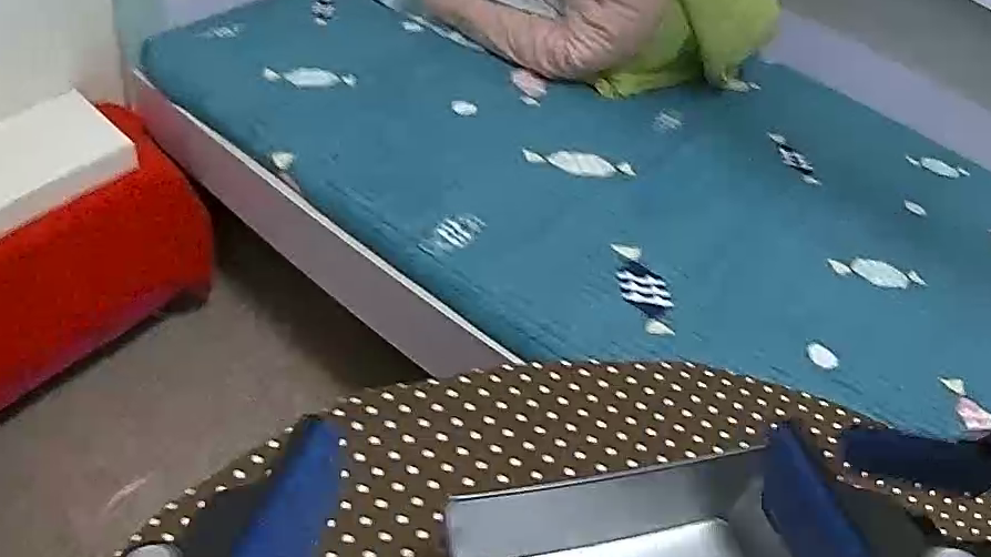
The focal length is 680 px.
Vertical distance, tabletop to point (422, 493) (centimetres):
0
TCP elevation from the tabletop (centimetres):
17
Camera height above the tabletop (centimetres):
28
